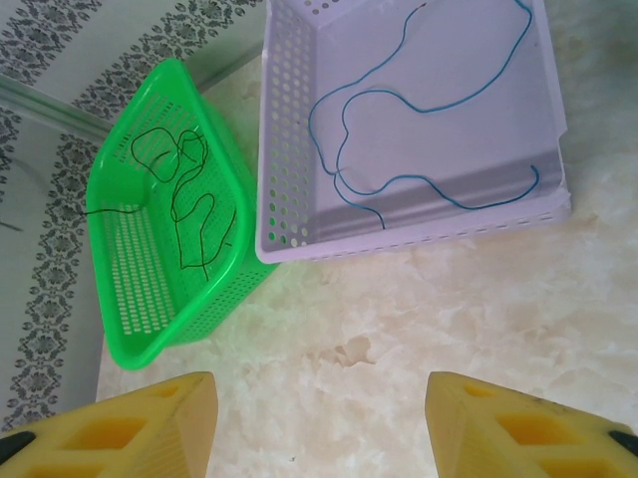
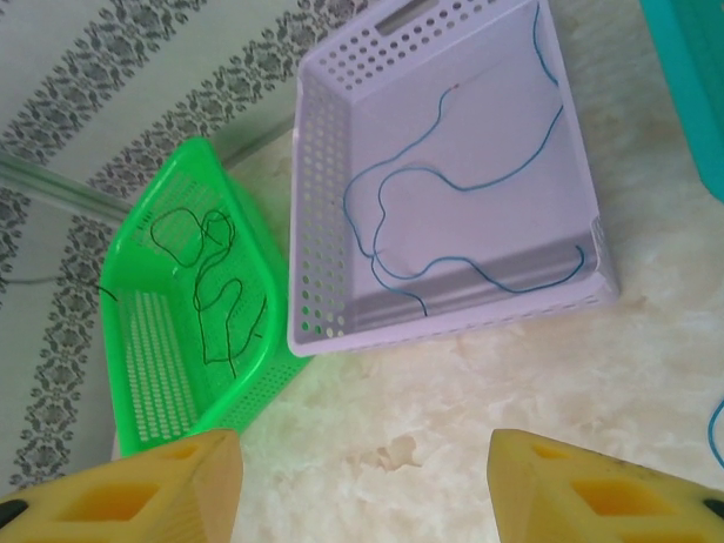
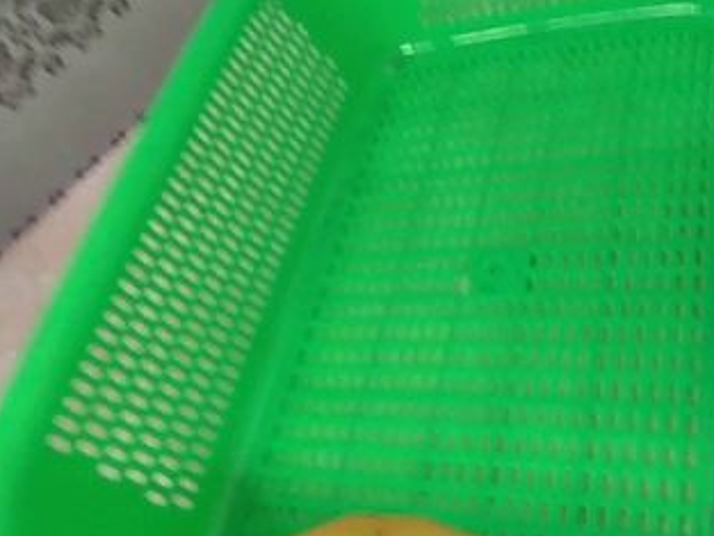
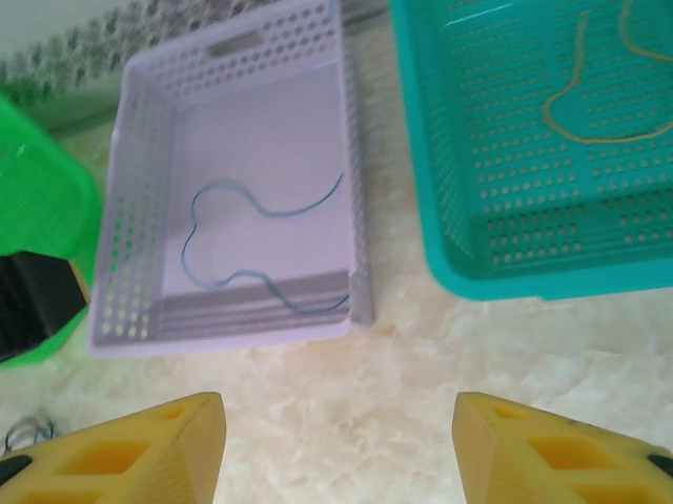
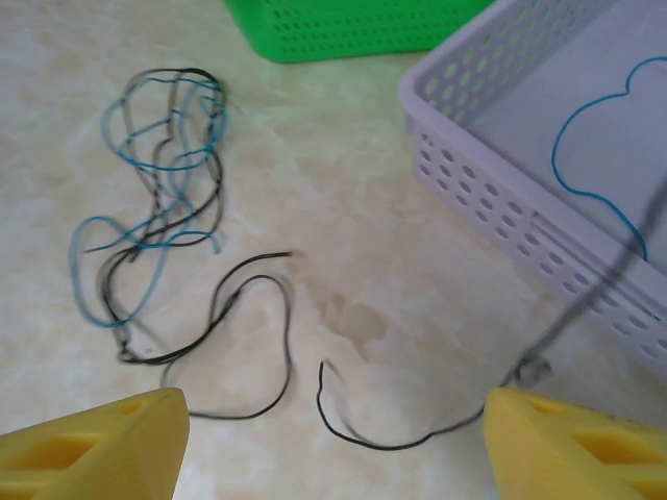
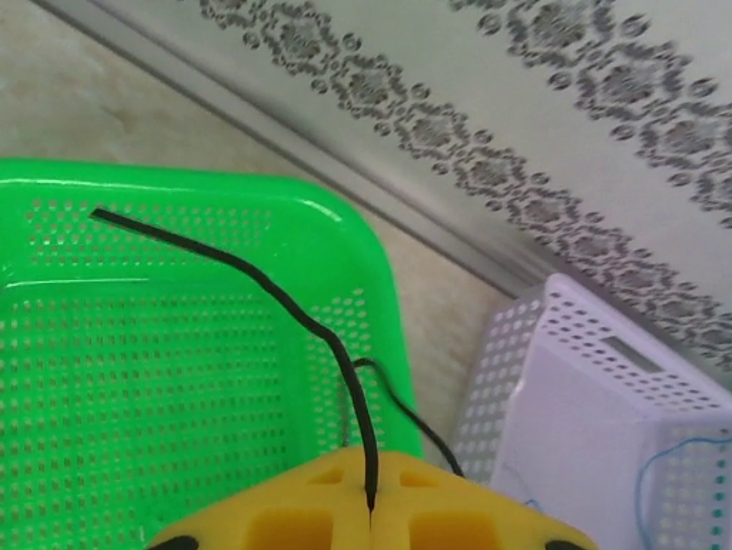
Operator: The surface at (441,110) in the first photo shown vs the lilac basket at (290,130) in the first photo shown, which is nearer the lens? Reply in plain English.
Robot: When the surface at (441,110) in the first photo shown and the lilac basket at (290,130) in the first photo shown are compared by distance to the camera, the closer is the surface at (441,110) in the first photo shown.
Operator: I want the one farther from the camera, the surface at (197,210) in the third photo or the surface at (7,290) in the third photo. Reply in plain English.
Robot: Seen from the camera, of the surface at (197,210) in the third photo and the surface at (7,290) in the third photo the further one is the surface at (7,290) in the third photo.
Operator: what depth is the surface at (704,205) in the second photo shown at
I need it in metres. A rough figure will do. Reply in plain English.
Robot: The depth at the surface at (704,205) in the second photo shown is 0.30 metres.
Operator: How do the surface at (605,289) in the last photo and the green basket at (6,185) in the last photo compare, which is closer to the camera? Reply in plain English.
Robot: Checking the surface at (605,289) in the last photo against the green basket at (6,185) in the last photo, the one with less depth is the green basket at (6,185) in the last photo.
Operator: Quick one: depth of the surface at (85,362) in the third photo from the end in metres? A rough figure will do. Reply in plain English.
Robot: As far as I can tell, the surface at (85,362) in the third photo from the end is 0.46 metres from the camera.
